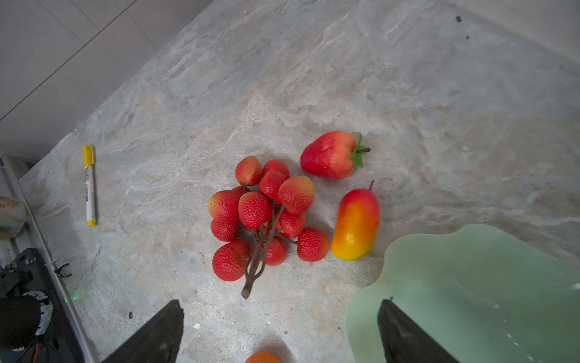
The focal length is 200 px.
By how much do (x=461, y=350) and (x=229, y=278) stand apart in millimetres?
258

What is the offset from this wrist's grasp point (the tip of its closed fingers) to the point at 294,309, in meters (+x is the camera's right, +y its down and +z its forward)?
(0.012, 0.091, 0.158)

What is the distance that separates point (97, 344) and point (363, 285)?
37.0 centimetres

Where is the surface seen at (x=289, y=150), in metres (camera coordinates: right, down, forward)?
(0.009, -0.052, 0.310)

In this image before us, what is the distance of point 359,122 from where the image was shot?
11.92 inches

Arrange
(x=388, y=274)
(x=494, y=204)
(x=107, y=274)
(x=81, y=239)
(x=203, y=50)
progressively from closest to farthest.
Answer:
(x=388, y=274) < (x=494, y=204) < (x=107, y=274) < (x=81, y=239) < (x=203, y=50)

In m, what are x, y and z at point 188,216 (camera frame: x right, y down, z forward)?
(-0.145, 0.041, 0.309)

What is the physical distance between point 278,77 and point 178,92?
19.0 cm

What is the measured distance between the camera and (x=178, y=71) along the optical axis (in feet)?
1.287

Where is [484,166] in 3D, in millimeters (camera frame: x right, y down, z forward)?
(257, -25, 260)

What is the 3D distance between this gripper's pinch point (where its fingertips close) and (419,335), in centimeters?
5.3

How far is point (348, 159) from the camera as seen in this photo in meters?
0.249

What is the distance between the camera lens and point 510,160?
0.842 feet

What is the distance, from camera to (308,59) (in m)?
0.346

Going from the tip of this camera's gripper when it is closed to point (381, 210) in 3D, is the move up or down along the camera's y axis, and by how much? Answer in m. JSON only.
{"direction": "up", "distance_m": 0.023}

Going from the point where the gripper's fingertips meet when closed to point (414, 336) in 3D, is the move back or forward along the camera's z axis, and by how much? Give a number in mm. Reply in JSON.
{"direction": "back", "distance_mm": 25}

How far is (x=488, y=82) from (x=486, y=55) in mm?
44

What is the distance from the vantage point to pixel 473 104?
0.921 ft

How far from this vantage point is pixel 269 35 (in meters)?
0.376

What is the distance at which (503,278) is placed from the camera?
205mm

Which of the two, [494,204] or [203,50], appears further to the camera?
[203,50]

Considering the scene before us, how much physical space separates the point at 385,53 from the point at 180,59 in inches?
14.85

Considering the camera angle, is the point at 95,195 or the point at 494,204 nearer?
the point at 494,204

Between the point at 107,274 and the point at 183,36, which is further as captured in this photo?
the point at 183,36

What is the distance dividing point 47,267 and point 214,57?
429mm

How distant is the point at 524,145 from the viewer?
25.8 cm

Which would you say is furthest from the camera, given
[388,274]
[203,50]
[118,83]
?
[118,83]
